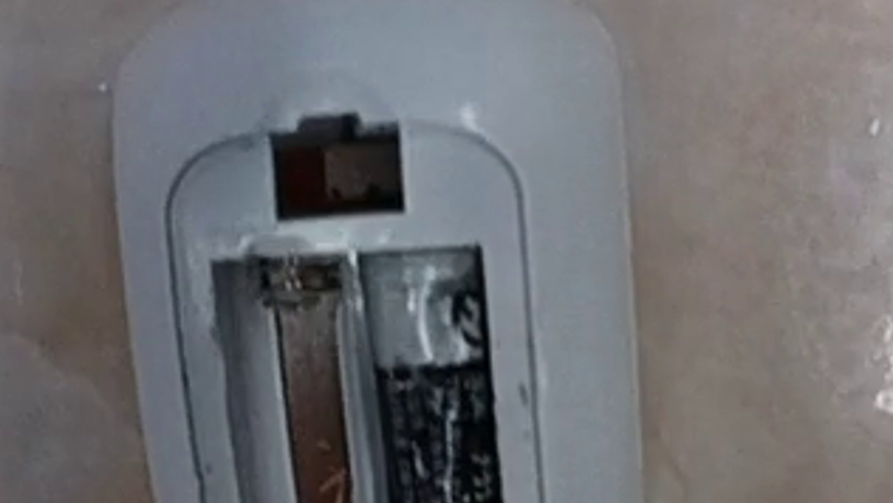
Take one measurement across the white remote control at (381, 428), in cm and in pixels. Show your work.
True span ≈ 4.2 cm
Opposite edges: (146, 441), (637, 414)
Apparent span = sqrt((637 - 146)^2 + (441 - 414)^2) = 492 px
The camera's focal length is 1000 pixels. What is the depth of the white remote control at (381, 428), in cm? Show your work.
Depth = focal length * true span / apparent span = 1000 * 4.2 / 492 = 8.5 cm
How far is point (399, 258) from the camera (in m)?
0.078
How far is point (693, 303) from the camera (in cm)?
9.6
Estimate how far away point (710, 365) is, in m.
0.096
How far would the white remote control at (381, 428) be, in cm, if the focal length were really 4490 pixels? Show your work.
Depth = focal length * true span / apparent span = 4490 * 4.2 / 492 = 38.3 cm
